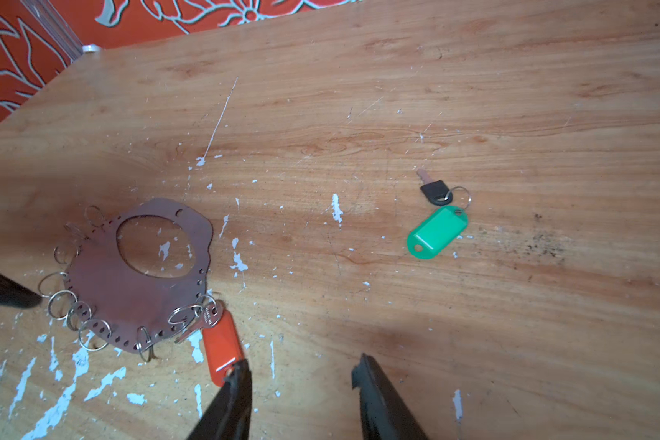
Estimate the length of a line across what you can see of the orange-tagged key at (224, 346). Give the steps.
Real size ≈ 2.5 cm
Opposite edges: (205, 351), (240, 343)
Size in pixels = √((240 - 205)² + (351 - 343)²) = 36 px
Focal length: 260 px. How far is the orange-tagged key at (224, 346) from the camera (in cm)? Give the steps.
Depth = focal length × real size / size in pixels = 260 × 2.5 / 36 = 18.1 cm
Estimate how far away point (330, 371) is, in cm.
15.4
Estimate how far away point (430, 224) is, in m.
0.186
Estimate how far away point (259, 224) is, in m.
0.227
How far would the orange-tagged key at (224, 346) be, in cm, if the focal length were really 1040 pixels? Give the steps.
Depth = focal length × real size / size in pixels = 1040 × 2.5 / 36 = 72.2 cm
